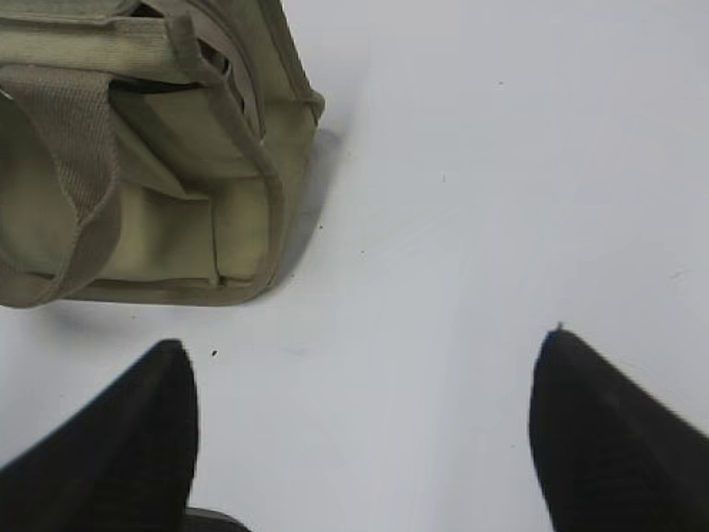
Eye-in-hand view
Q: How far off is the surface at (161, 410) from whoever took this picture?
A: About 4.1 in.
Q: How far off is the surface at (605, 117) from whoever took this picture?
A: About 18.0 in.
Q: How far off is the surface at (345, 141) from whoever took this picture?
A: About 19.2 in.
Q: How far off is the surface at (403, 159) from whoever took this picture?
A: About 18.5 in.
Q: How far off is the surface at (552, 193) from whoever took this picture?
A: About 17.0 in.
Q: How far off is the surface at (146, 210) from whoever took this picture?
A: About 15.0 in.
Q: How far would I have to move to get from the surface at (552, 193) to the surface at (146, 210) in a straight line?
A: About 9.5 in.
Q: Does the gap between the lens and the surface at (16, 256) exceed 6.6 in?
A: Yes.
